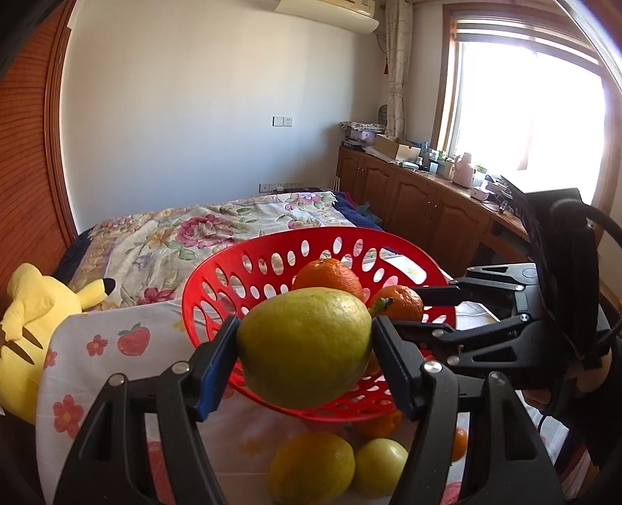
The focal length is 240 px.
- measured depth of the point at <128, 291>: 61 centimeters
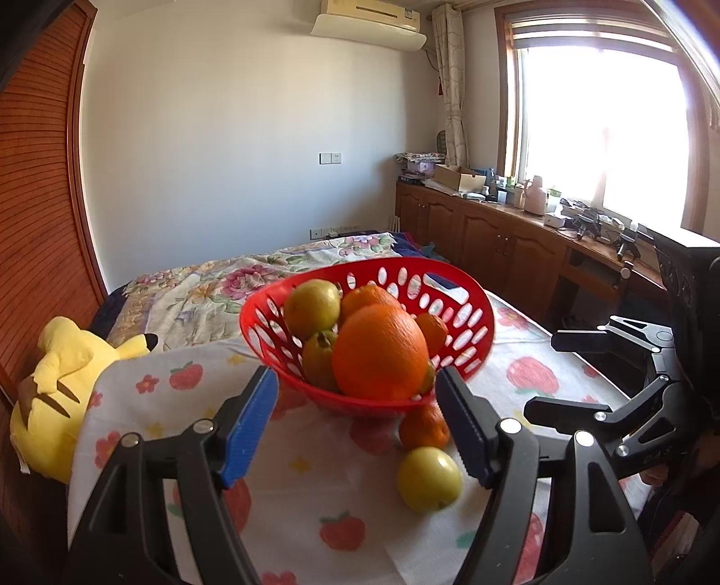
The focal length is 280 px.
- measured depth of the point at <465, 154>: 182 centimeters
